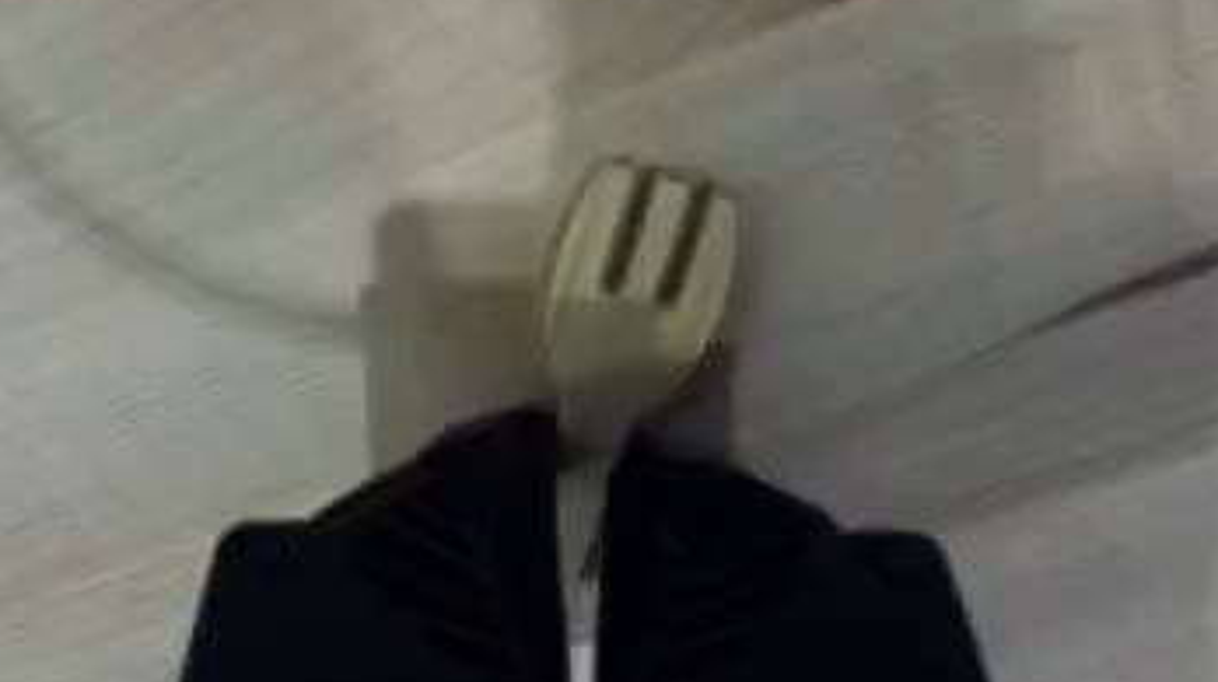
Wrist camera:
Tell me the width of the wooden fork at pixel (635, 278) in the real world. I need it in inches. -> about 1.1 in
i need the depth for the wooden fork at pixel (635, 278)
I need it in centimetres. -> about 18.8 cm
